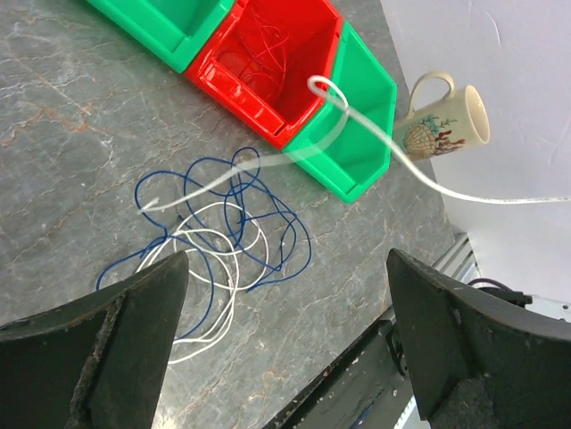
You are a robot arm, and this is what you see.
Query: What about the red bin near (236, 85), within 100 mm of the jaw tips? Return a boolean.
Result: False
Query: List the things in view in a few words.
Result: Bins, cables, a mug, gripper fingers, a countertop
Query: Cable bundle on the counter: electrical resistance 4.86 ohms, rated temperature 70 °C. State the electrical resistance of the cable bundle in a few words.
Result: 4.86 ohms
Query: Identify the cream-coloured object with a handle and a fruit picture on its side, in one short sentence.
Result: It is a mug.
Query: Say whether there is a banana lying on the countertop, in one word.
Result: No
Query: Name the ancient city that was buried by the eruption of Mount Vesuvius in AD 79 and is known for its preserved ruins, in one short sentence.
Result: The city was Pompeii.
